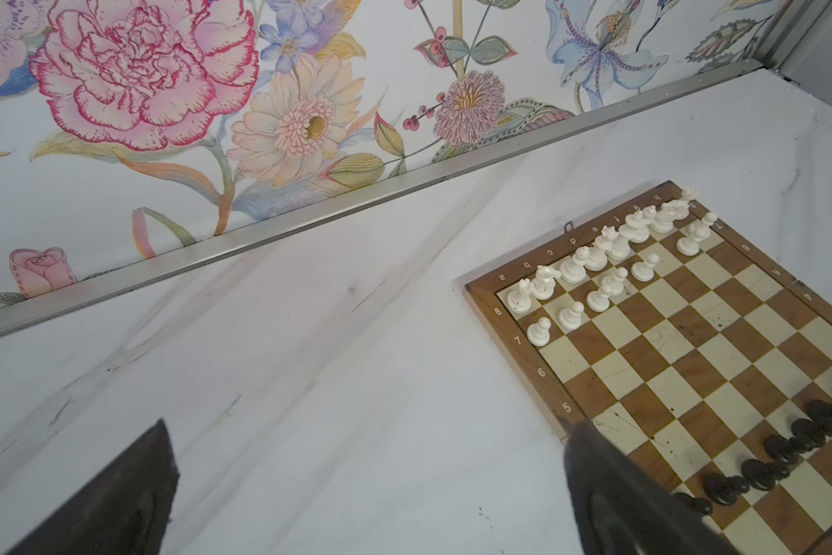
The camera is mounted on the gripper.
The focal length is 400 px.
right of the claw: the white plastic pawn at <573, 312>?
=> yep
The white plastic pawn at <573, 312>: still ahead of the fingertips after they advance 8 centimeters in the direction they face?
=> yep
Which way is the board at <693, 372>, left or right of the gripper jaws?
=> right
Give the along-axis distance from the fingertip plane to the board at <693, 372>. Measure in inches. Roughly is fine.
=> 6
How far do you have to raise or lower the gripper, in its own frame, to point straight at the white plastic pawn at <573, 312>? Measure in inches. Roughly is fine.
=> down by 4
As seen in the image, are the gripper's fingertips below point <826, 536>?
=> nope
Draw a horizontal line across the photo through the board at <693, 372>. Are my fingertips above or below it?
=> below
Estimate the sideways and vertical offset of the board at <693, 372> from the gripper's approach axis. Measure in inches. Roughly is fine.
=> right by 9, down by 5
